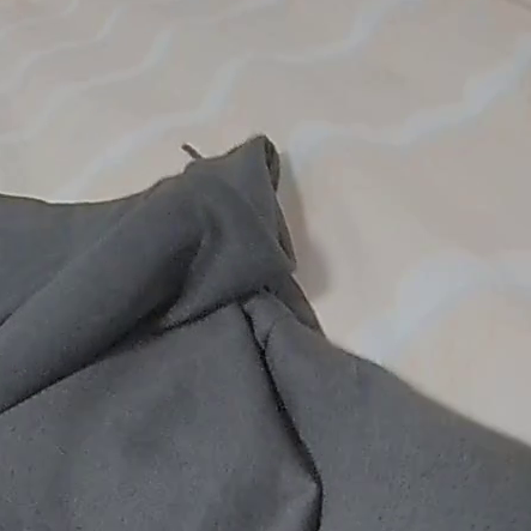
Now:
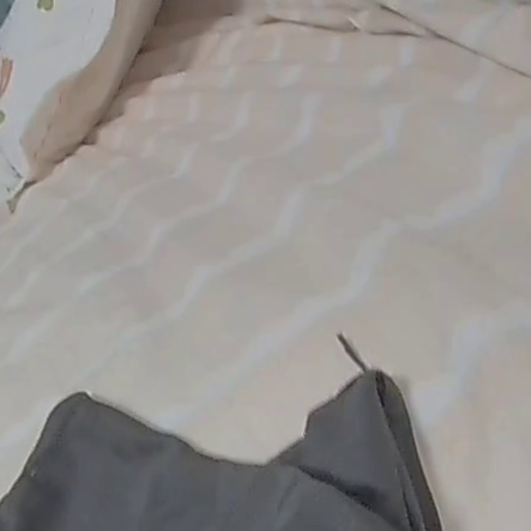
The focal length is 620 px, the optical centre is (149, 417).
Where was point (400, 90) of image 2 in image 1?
out of view
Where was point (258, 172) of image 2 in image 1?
[140, 13]
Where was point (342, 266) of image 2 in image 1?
[198, 90]
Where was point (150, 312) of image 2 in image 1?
[3, 127]
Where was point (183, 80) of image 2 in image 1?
out of view
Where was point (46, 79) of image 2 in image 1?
out of view
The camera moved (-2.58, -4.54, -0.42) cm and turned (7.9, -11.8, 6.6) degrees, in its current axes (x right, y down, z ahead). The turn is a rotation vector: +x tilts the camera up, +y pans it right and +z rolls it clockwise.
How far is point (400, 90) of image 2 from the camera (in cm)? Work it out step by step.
In image 1: out of view, so can't triangulate
Estimated depth ≈ 32.2 cm
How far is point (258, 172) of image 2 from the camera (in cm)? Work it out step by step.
In image 1: (140, 13)
Lens distortion: too large to triangulate
Estimated depth ≈ 36.3 cm
